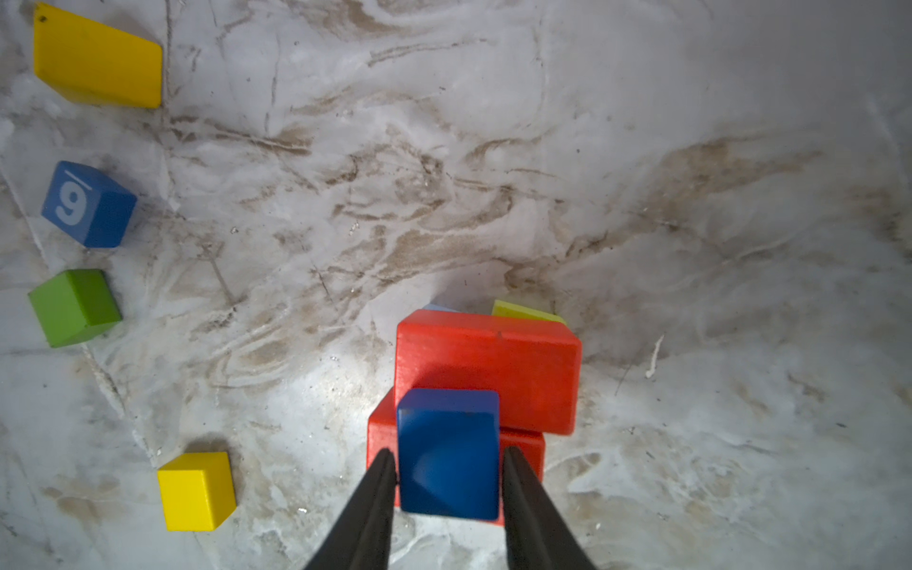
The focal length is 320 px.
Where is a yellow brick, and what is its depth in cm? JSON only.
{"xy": [517, 309], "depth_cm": 13.3}
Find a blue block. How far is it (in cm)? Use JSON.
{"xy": [448, 422], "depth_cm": 8.7}
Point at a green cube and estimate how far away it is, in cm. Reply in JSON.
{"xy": [74, 305], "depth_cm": 16.2}
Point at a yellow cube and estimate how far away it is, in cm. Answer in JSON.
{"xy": [194, 478], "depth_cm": 15.8}
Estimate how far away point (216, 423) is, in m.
0.172
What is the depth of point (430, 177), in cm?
14.6
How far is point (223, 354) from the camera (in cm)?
16.9
